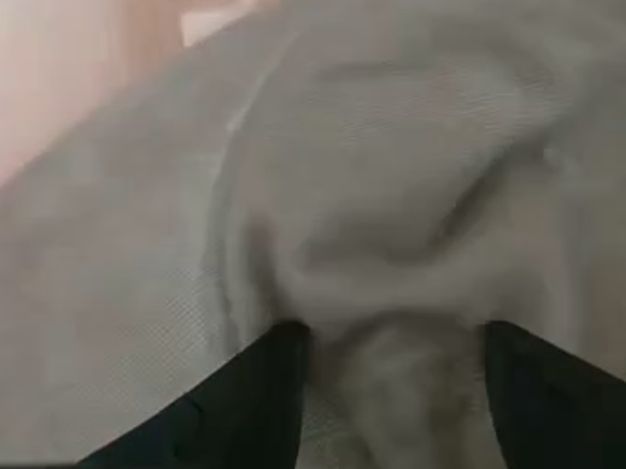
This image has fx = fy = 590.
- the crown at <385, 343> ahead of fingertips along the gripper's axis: 13 millimetres
